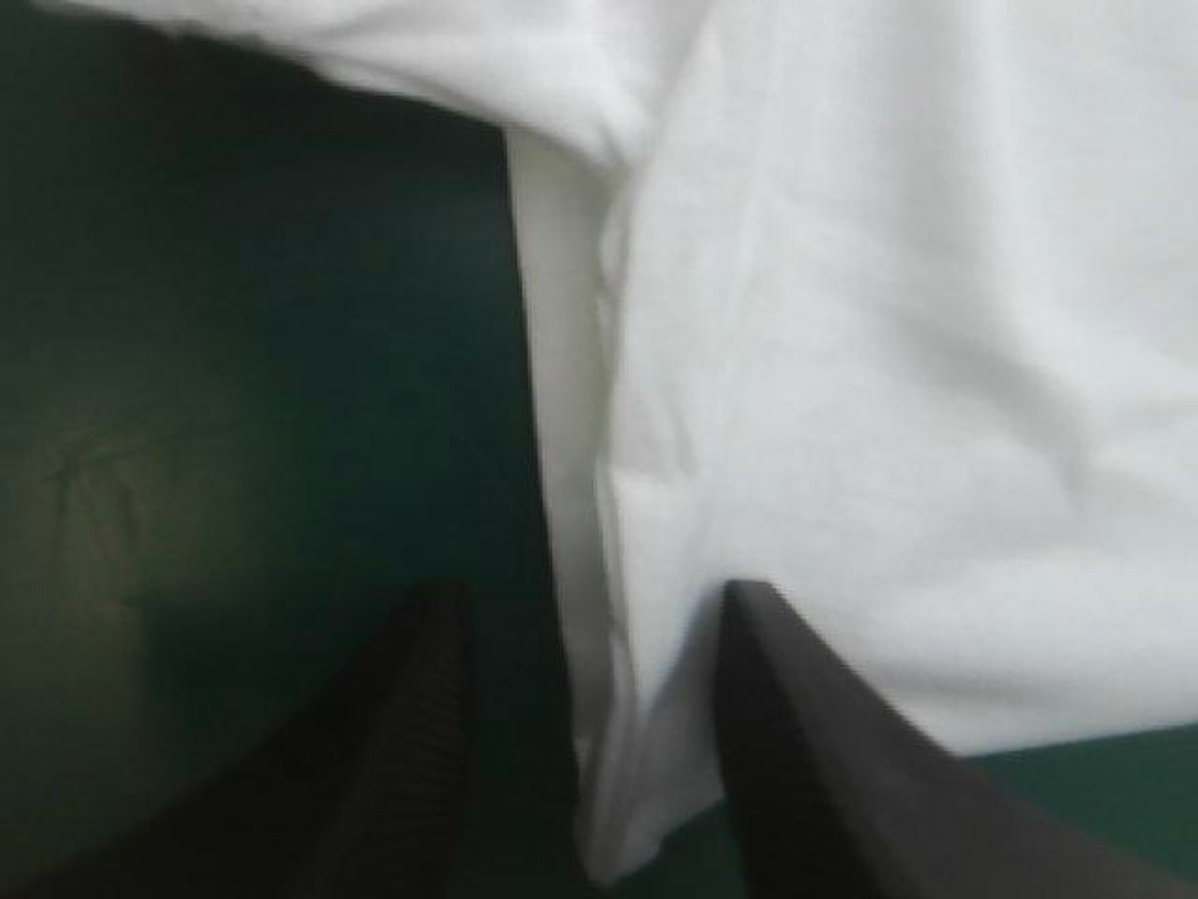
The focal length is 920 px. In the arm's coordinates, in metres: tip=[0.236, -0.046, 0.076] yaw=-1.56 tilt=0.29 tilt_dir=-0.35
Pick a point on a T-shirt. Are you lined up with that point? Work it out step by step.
T-shirt: at (858, 253)
Where the gripper would land: (603, 646)
Offset right in the image ≈ 0.034 m
Offset up in the image ≈ 0.050 m
Image right, in the arm's axes = (cos(yaw), sin(yaw)) = (cos(-1.56), sin(-1.56)) = (0.011, -1.000)
Image up, in the arm's axes = (-sin(yaw), cos(yaw)) = (1.000, 0.011)
Move = offset right × image right + offset up × image up = 0.034 × (0.011, -1.000) + 0.050 × (1.000, 0.011) = (0.050, -0.033) m
Goal = tip + move = (0.236, -0.046) + (0.050, -0.033) = (0.286, -0.079) m
Distance to move = √(0.050² + (-0.033)²) = 0.060 m
Lined up (within 0.02 m)? 0.060 ≥ 0.02, so no
